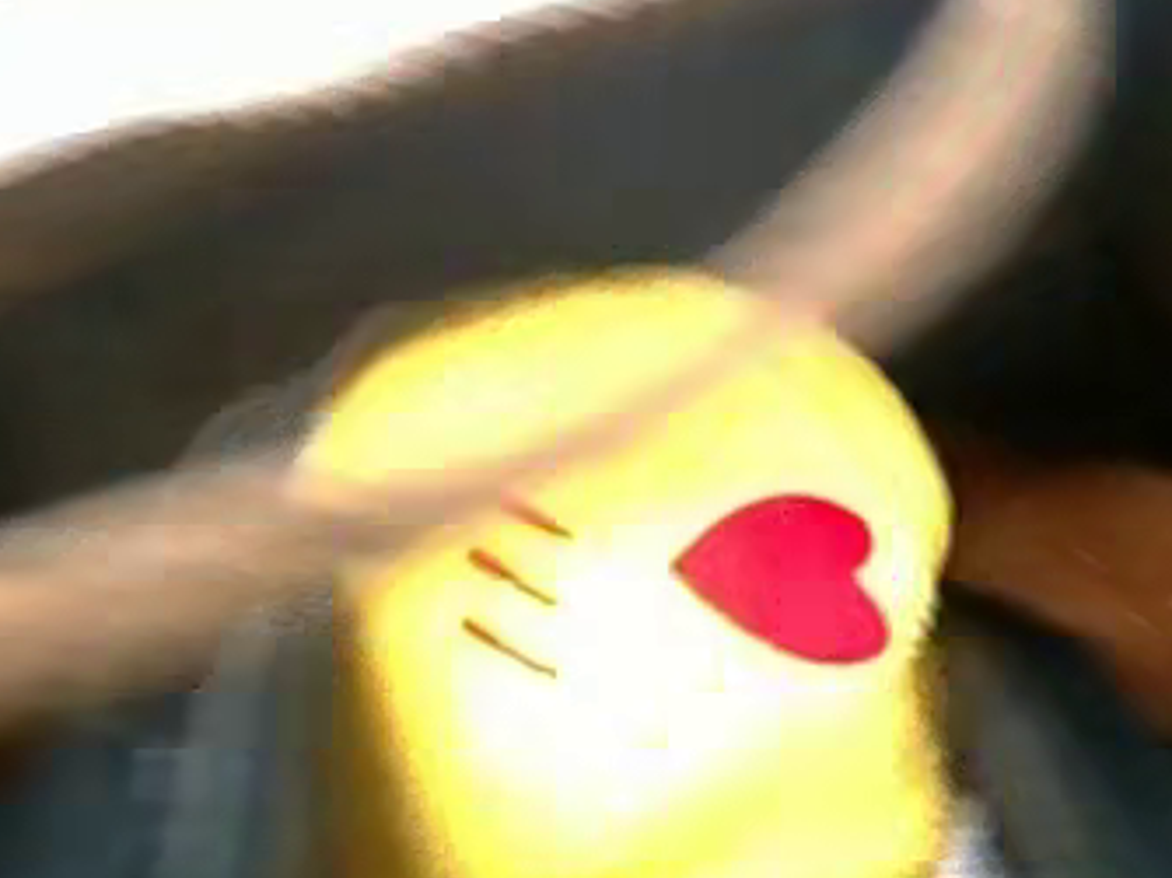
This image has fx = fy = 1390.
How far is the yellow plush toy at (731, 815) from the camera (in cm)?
7.6
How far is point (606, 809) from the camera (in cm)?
7.5
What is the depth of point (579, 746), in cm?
7.6
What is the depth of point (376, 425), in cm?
8.6
